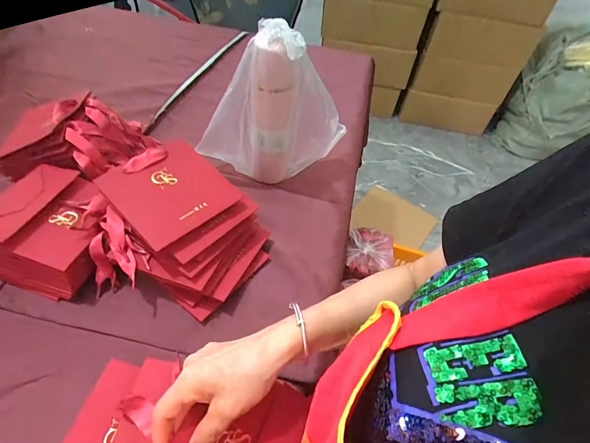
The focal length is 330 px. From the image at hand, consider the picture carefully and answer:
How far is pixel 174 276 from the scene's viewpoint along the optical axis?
0.425 m

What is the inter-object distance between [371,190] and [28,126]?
5.508 feet

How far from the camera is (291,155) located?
0.614m

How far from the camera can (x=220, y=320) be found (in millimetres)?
453

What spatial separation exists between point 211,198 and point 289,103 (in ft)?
0.651

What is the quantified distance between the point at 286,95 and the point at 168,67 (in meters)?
0.496

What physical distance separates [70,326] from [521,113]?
279.6 centimetres

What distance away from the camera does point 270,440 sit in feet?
1.020

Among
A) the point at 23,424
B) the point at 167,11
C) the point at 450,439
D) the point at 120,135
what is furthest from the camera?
the point at 167,11

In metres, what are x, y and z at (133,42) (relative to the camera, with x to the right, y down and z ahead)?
(-0.375, -0.416, 0.772)

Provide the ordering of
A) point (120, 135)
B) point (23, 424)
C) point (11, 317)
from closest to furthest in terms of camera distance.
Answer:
point (23, 424)
point (11, 317)
point (120, 135)

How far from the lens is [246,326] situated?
1.507 feet

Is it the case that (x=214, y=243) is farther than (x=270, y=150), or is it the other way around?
(x=270, y=150)

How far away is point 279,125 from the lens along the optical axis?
21.91 inches

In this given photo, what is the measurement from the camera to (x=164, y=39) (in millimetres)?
783

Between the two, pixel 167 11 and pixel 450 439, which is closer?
pixel 450 439

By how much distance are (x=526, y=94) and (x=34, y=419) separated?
9.353 ft

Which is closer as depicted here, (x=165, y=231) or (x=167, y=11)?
(x=165, y=231)

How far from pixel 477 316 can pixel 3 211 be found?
549 millimetres

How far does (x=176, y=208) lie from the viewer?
1.408ft

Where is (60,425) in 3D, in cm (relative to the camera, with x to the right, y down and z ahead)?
(-26.4, 23.0, 37.3)

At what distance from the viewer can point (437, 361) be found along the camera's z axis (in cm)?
17.2

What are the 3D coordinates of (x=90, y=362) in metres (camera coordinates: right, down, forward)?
(-0.256, 0.176, 0.415)
